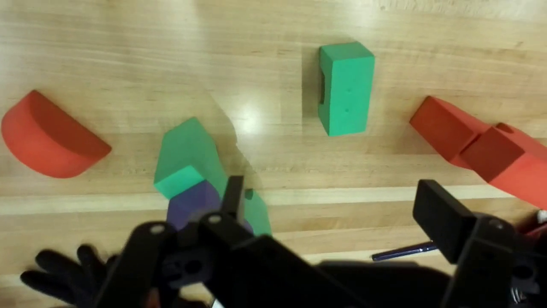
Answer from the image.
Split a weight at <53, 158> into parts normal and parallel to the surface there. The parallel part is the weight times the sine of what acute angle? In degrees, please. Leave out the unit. 14
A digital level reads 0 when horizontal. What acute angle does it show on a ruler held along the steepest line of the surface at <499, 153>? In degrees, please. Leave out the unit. 89
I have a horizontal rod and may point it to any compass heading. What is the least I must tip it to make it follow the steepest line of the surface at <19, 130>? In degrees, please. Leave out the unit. 43
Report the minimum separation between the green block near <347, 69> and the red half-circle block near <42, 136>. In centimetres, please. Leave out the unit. 20.4
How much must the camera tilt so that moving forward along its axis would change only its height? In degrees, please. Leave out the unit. 38
